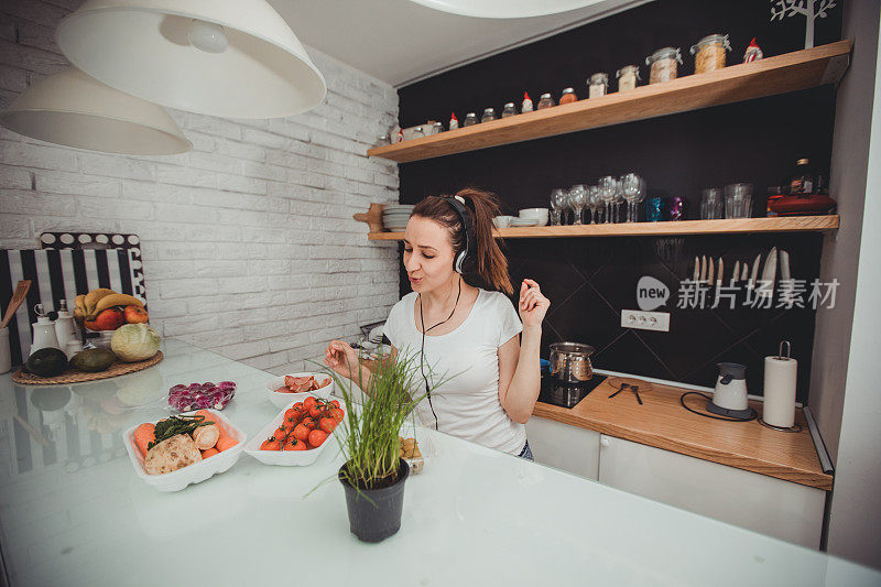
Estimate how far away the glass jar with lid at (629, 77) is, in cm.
175.5
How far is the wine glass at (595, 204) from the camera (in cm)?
195.7
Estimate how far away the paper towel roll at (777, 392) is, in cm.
148.5
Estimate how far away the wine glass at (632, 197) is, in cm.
182.5
